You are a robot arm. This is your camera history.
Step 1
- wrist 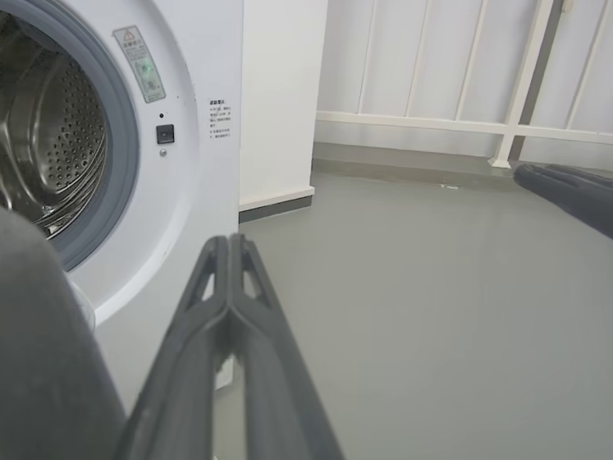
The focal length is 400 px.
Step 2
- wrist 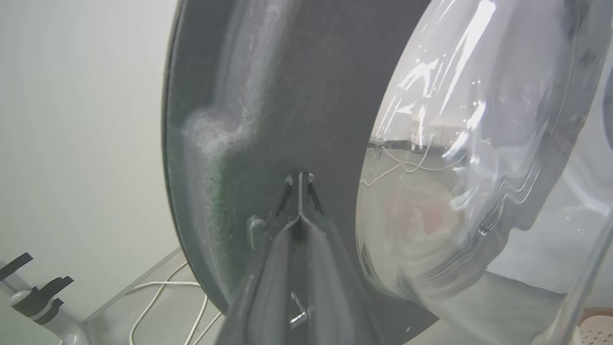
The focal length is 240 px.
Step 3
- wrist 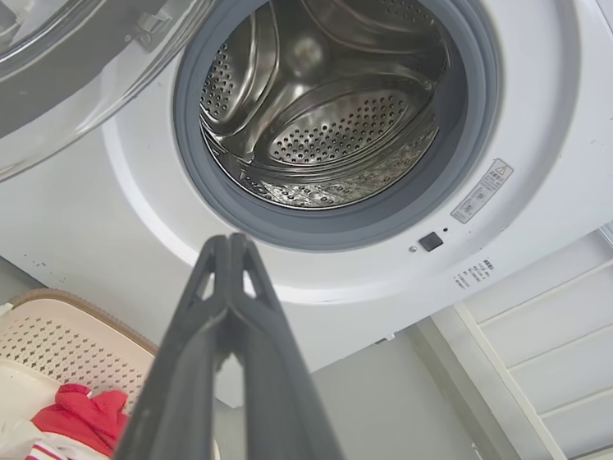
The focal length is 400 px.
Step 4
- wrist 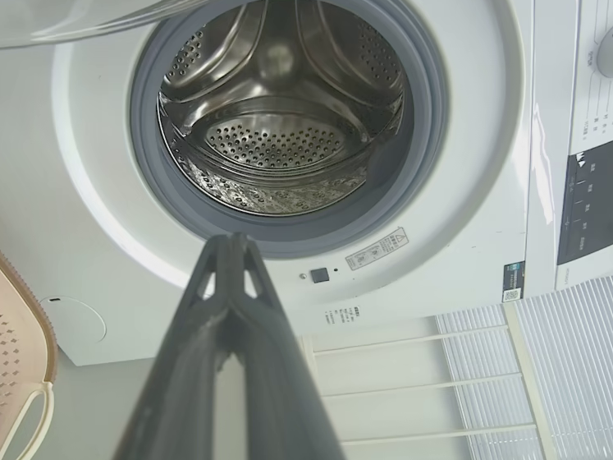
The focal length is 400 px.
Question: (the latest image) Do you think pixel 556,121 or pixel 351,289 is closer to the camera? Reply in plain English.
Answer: Pixel 556,121.

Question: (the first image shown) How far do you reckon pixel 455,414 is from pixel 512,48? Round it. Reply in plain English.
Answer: Looks like 1.5 m.

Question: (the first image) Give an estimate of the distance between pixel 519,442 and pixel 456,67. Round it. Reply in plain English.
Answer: It comes to 1.3 m.

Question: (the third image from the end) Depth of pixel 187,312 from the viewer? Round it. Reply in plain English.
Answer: Its depth is about 0.7 m.

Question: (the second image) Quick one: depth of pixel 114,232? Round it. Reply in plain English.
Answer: 0.7 m, roughly.

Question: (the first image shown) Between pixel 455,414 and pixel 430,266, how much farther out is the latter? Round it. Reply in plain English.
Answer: Close to 0.4 m.

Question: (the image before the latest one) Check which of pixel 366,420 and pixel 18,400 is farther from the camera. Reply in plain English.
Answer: Pixel 366,420 is further.

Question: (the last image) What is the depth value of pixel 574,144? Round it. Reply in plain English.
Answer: 0.5 m.

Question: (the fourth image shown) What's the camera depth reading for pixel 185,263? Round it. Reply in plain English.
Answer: That's 0.5 m.

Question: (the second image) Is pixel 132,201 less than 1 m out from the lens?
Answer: yes

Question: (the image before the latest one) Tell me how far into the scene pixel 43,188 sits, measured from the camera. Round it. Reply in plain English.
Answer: Maybe 0.5 m.

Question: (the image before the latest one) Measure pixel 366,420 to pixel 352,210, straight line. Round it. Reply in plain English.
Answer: 0.8 m or so.

